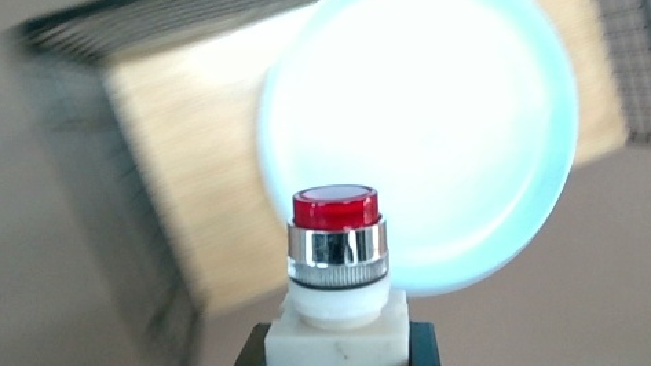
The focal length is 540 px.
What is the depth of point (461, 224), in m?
0.336
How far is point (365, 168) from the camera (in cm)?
31.6
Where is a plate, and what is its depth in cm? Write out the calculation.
Position in the image: (423, 84)
Opposite edges: (296, 38), (556, 197)
Size in pixels = sqrt((556 - 296)**2 + (197 - 38)**2) = 305 px
Real size ~ 18.4 cm
Distance = focal length * real size / size in pixels = 540 * 18.4 / 305 = 32.6 cm
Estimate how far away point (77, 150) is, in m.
0.419
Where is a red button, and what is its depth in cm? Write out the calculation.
Position in the image: (332, 207)
Opposite edges: (293, 207), (377, 207)
Size in pixels = 377 - 293 = 84 px
Real size ~ 2.3 cm
Distance = focal length * real size / size in pixels = 540 * 2.3 / 84 = 14.8 cm
